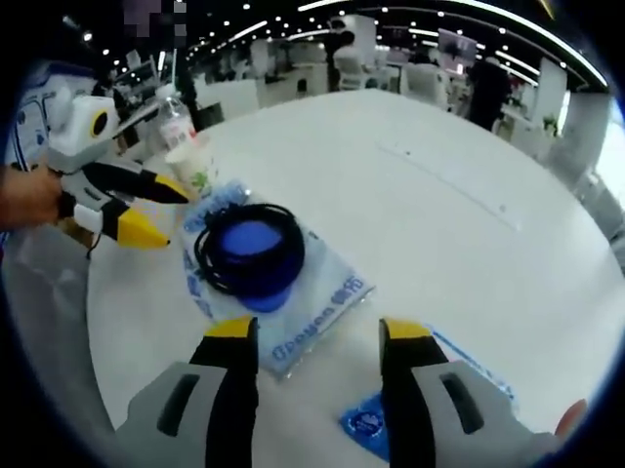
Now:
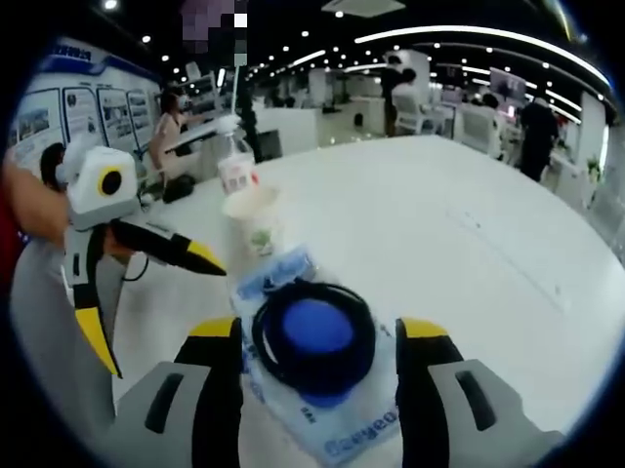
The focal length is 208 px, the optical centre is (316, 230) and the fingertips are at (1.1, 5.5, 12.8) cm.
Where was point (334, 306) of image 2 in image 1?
[266, 223]
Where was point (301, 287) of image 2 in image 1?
[235, 211]
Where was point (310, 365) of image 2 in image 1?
[247, 271]
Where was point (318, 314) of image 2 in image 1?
[252, 230]
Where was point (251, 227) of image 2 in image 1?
[189, 170]
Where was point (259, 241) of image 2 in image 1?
[198, 182]
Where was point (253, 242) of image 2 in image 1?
[193, 184]
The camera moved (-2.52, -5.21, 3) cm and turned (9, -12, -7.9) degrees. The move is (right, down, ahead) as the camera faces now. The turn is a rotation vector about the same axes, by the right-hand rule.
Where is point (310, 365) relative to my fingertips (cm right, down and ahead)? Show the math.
In image 1: (247, 271)
Lens distortion: too large to triangulate
Estimated depth ≈ 14.1 cm
Right of the camera ≈ -0.5 cm
Down from the camera ≈ 10.8 cm
From the fingertips = (right, down, depth) − fingertips = (-0.5, 10.8, 14.1) − (1.1, 5.5, 12.8) = (-1.6, 5.3, 1.3) cm
Between the fingers? no
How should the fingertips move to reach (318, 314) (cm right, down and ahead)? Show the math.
In image 1: (252, 230)
Lens distortion: too large to triangulate
Estimated depth ≈ 18.4 cm
Right of the camera ≈ 0.2 cm
Down from the camera ≈ 7.9 cm
From the fingertips = (right, down, depth) − fingertips = (0.2, 7.9, 18.4) − (1.1, 5.5, 12.8) = (-0.9, 2.4, 5.6) cm
Between the fingers? no
